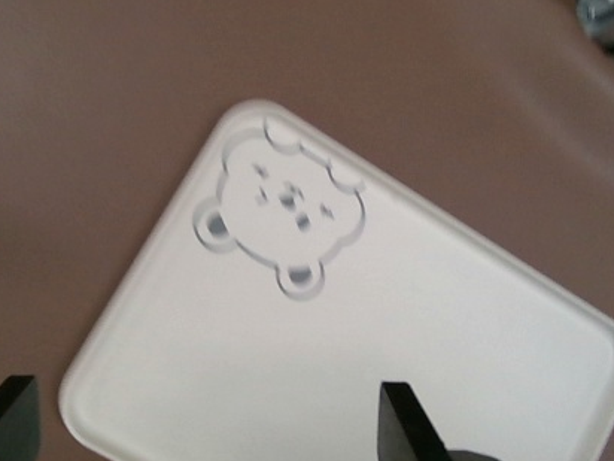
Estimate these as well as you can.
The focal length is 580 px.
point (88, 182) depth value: 15.3 inches
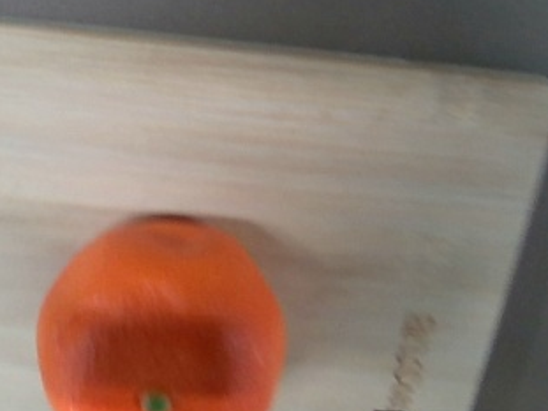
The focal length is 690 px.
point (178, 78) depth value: 8.2 inches
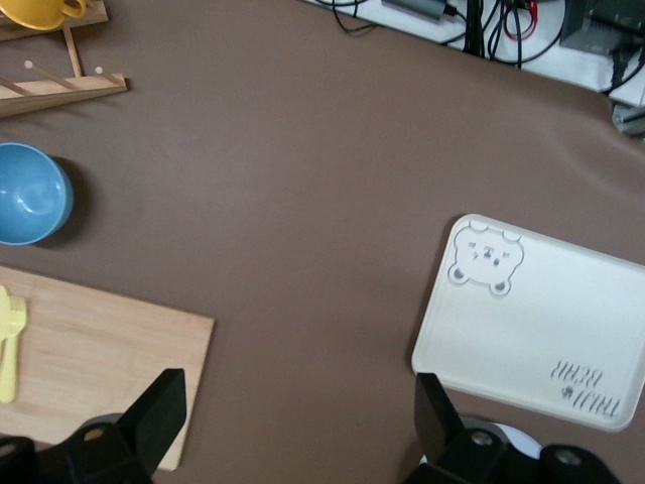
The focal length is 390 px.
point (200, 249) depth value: 22.9 inches
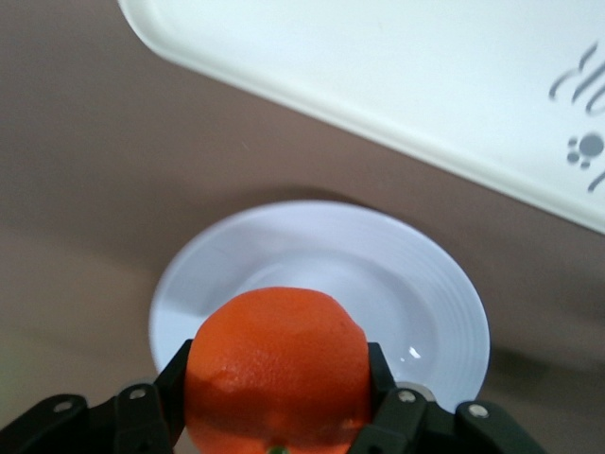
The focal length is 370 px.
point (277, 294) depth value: 5.5 inches
